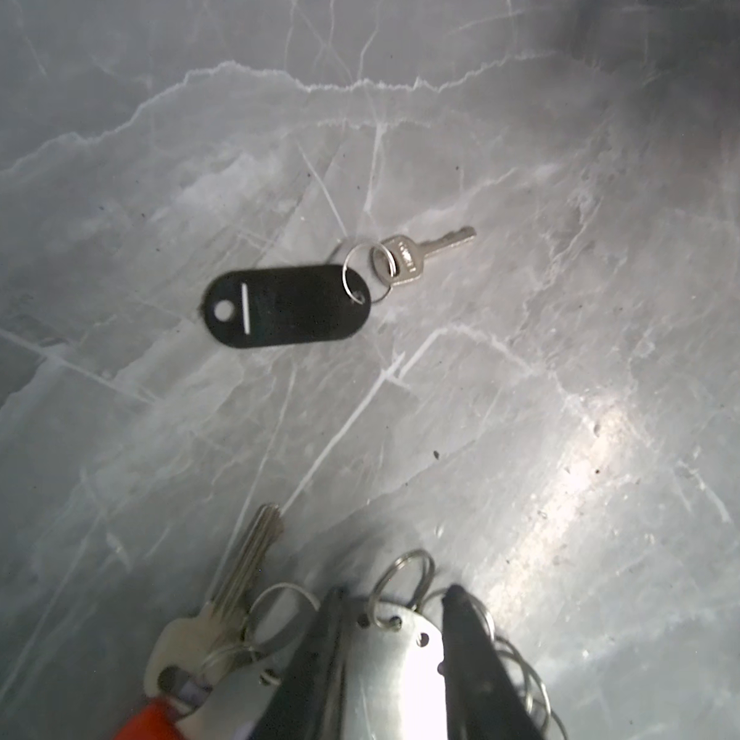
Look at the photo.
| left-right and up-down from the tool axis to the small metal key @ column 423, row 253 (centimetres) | right by 1.0 and up by 6.1 |
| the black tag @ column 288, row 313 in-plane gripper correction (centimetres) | left by 3.1 and up by 4.8 |
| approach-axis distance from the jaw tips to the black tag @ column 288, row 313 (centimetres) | 5.7 |
